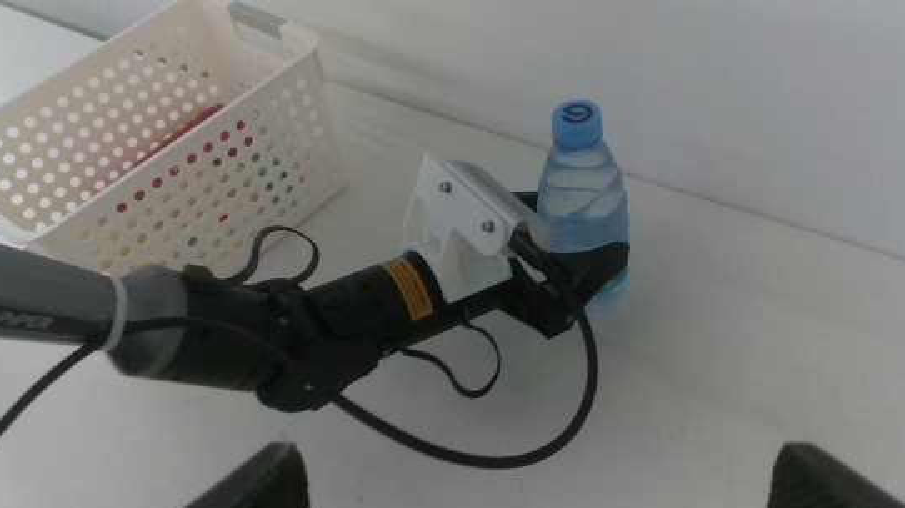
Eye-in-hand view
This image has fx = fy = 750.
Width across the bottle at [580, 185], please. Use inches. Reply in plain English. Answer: The true width of the bottle at [580, 185] is 2.0 in.
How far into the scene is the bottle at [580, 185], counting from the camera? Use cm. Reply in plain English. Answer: From the viewpoint of this photo, the bottle at [580, 185] is 47.5 cm away.
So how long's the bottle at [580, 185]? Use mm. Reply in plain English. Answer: The span of the bottle at [580, 185] along its longest direction is 95 mm.
